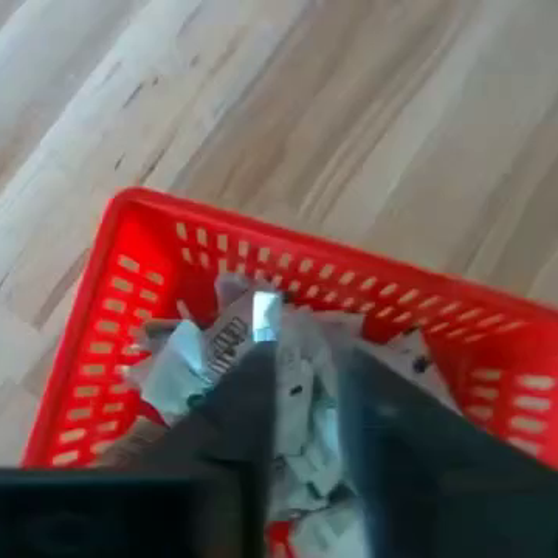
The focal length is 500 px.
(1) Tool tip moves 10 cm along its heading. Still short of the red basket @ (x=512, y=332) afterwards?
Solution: No
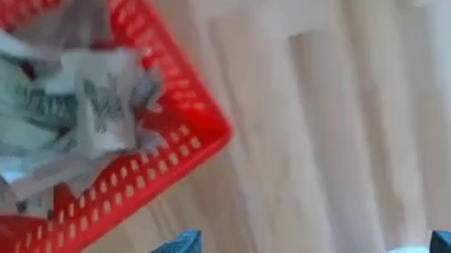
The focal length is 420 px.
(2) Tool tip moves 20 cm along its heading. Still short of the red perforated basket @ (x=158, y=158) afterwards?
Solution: No
